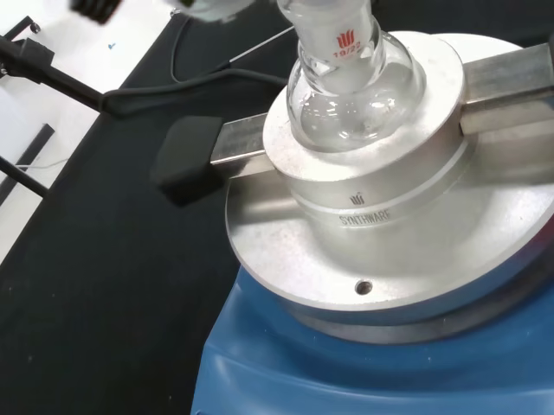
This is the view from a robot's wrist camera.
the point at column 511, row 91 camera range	17.1 centimetres
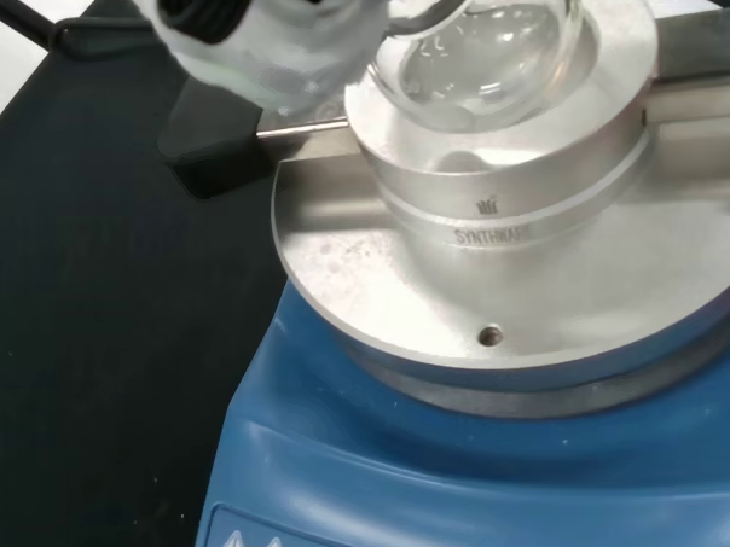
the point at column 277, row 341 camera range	23.3 centimetres
